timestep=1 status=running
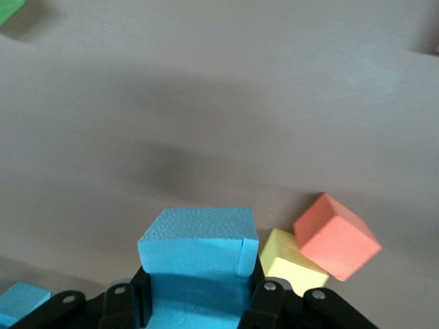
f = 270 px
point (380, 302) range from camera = 36.1 cm
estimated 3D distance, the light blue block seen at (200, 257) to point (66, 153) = 32.2 cm
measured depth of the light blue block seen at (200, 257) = 12.0 cm
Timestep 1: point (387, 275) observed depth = 34.7 cm
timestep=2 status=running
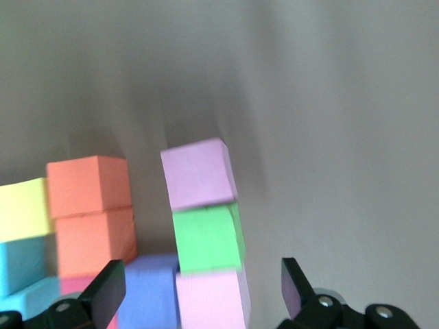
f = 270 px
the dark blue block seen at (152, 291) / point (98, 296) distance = 14.9 cm
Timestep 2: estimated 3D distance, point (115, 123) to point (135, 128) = 2.9 cm
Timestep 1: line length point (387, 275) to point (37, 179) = 50.6 cm
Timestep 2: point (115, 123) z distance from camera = 34.1 cm
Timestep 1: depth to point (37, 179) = 38.5 cm
